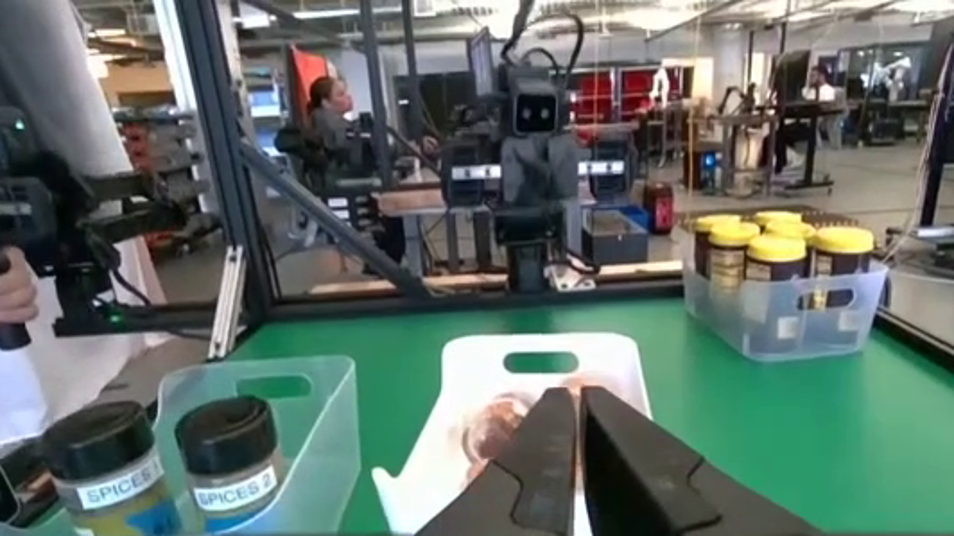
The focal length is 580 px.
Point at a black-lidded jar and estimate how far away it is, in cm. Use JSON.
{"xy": [223, 432], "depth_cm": 26.6}
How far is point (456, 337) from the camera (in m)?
0.68
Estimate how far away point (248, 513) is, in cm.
27.6
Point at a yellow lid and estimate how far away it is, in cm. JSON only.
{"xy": [773, 248], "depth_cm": 52.5}
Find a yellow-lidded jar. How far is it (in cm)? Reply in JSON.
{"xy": [730, 235], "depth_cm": 59.3}
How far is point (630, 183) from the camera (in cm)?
59.0
